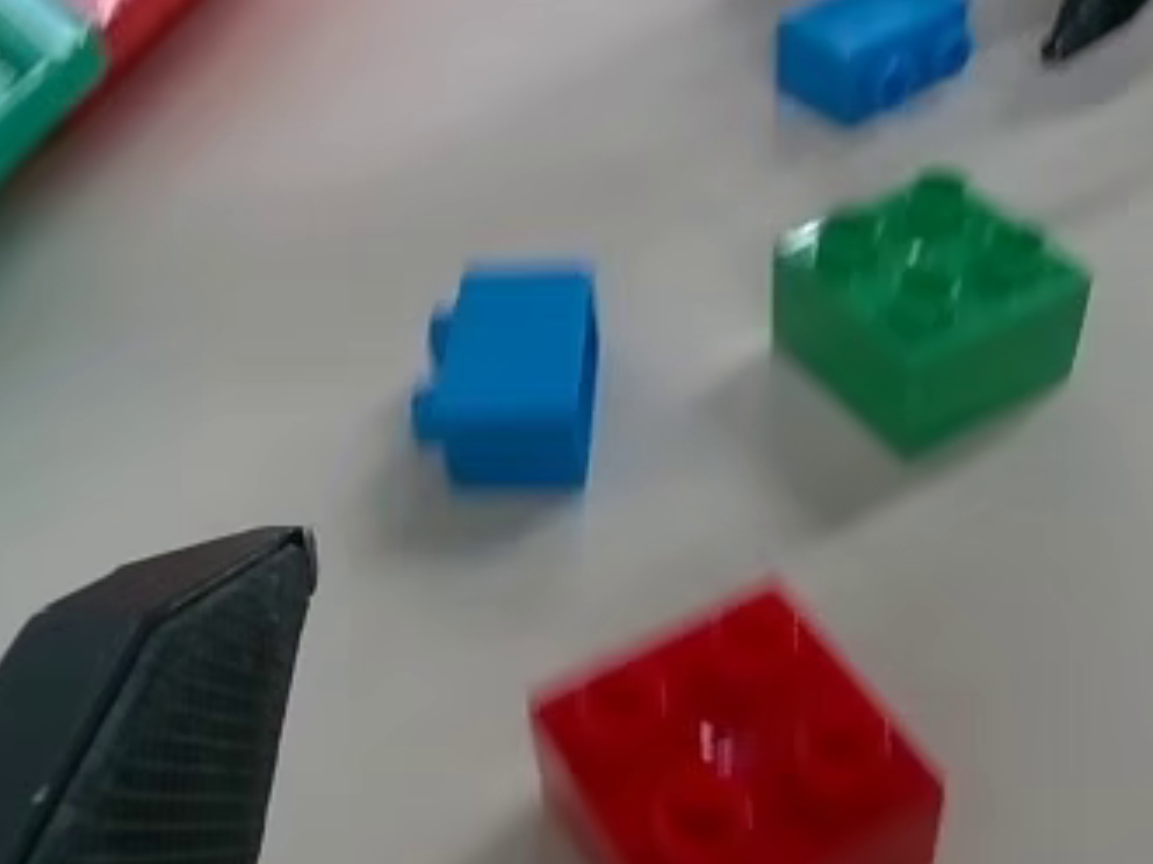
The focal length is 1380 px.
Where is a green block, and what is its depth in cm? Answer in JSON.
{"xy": [928, 304], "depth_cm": 19.1}
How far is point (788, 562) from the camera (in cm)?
18.7
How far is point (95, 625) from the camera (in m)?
0.076
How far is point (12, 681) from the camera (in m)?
0.071
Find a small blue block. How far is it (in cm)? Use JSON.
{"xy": [886, 40], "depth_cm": 25.1}
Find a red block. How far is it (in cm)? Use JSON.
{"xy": [740, 789], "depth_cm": 13.7}
